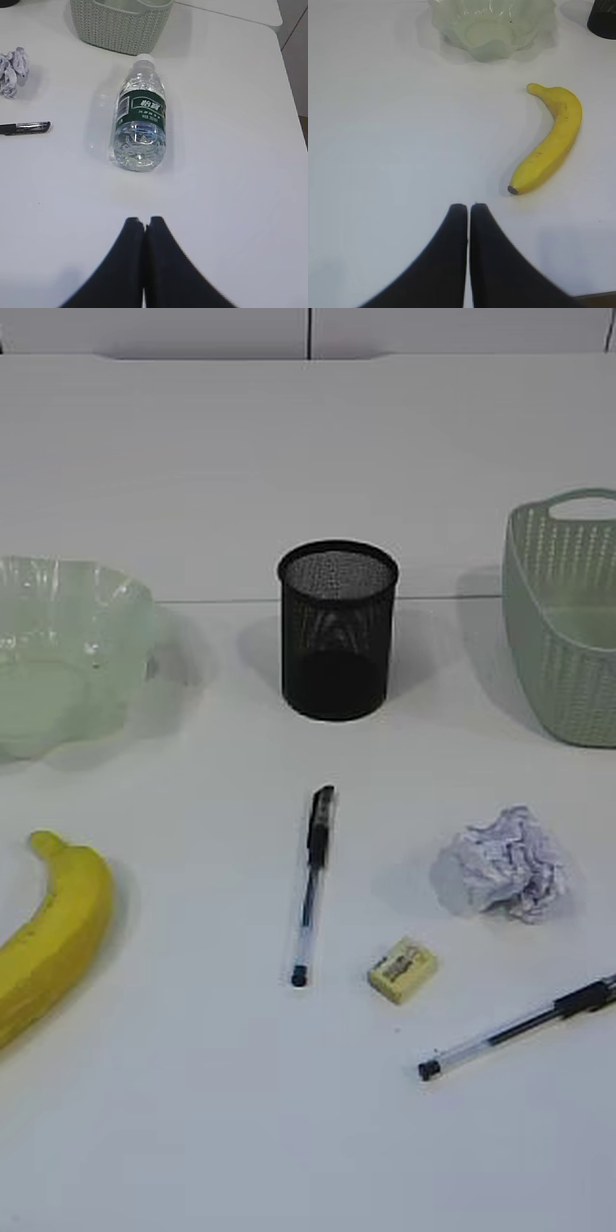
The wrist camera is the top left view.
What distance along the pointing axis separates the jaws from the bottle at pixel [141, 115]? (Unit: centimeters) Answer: Approx. 28 centimeters.
